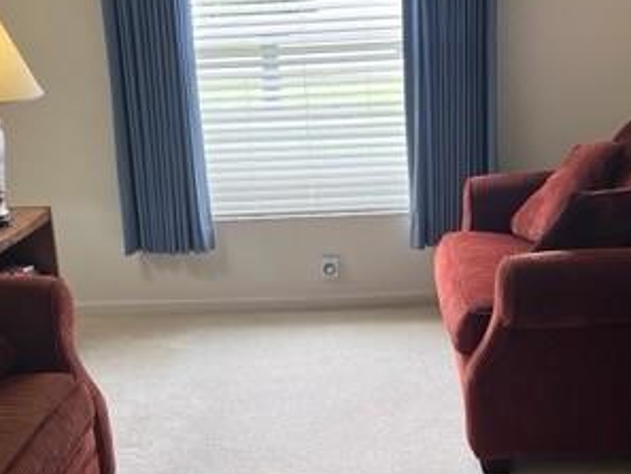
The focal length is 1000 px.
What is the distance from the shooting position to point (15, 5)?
4.36 meters

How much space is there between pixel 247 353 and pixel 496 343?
1.48 metres

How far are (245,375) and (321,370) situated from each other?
0.29m

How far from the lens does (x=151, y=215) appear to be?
442 cm

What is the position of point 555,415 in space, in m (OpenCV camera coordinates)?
(0.69, 0.51, 2.84)

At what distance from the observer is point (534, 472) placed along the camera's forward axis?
2940mm

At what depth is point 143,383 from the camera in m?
3.78

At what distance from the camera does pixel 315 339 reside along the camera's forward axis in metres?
4.17

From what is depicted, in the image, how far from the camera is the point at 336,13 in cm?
430

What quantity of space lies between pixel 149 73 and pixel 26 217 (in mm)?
935

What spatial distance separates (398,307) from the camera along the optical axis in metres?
4.52

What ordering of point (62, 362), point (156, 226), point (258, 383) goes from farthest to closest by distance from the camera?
point (156, 226) → point (258, 383) → point (62, 362)

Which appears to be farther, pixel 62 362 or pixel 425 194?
pixel 425 194

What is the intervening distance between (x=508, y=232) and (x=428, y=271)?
71cm

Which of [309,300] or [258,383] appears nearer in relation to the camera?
[258,383]

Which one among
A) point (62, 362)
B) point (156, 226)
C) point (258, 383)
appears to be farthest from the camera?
point (156, 226)

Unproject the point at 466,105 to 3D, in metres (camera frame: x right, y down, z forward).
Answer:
(0.63, -0.54, 4.22)

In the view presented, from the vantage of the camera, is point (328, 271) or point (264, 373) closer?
point (264, 373)

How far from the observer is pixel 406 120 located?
4.32 meters

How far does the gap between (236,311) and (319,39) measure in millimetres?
1260

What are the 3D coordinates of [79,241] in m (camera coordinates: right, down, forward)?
(-1.07, 0.02, 4.58)

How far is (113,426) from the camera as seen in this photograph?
11.3ft

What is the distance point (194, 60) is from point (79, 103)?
0.55 meters
